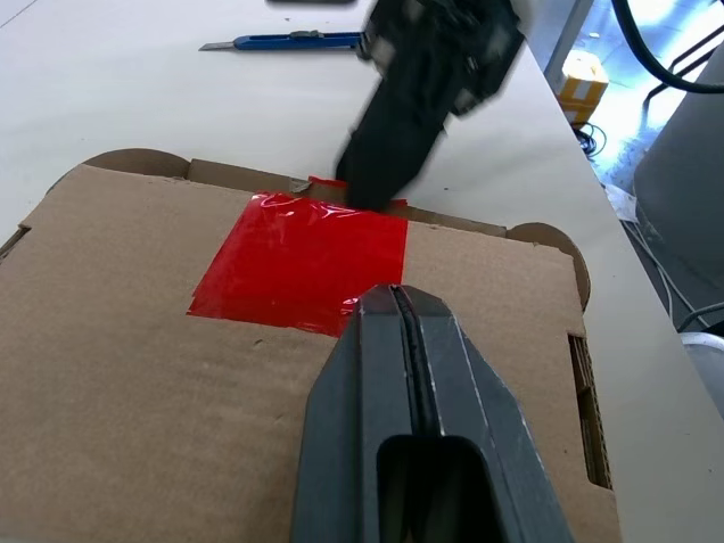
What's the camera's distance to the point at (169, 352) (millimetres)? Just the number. 94
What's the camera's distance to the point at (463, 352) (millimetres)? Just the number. 68
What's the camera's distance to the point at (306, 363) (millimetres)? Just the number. 95
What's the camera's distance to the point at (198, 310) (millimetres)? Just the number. 102
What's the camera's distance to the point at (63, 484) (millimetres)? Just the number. 74
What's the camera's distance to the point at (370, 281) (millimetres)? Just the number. 113
